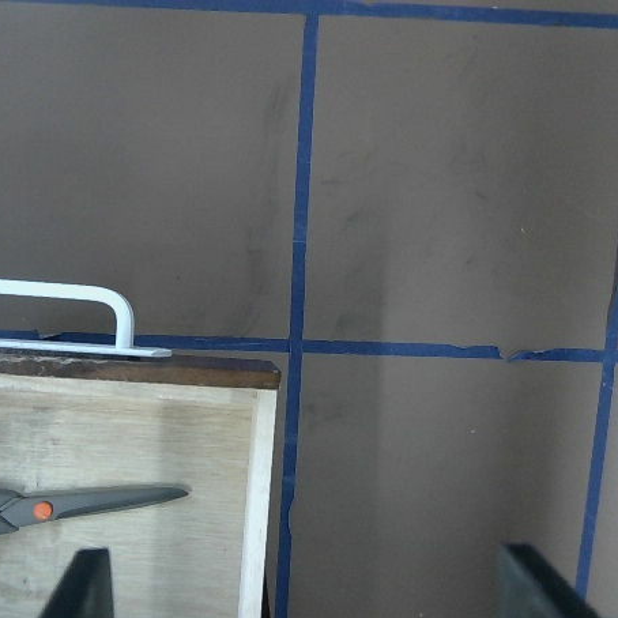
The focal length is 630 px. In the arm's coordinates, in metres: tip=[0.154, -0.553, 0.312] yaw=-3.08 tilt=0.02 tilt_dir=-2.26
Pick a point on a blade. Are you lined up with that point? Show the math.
Blade: pixel (36, 509)
Where the gripper would land: (273, 419)
Offset right in the picture ≈ -0.133 m
Offset up in the picture ≈ -0.056 m
Picture right, in the arm's axes = (cos(yaw), sin(yaw)) = (cos(-3.08), sin(-3.08)) = (-0.998, -0.062)
Picture up, in the arm's axes = (-sin(yaw), cos(yaw)) = (0.062, -0.998)
Move = offset right × picture right + offset up × picture up = -0.133 × (-0.998, -0.062) + (-0.056) × (0.062, -0.998) = (0.129, 0.064) m
Goal = tip + move = (0.154, -0.553) + (0.129, 0.064) = (0.283, -0.489) m
Distance to move = √(0.129² + 0.064²) = 0.144 m
Lined up (within 0.02 m)? 0.144 ≥ 0.02, so no
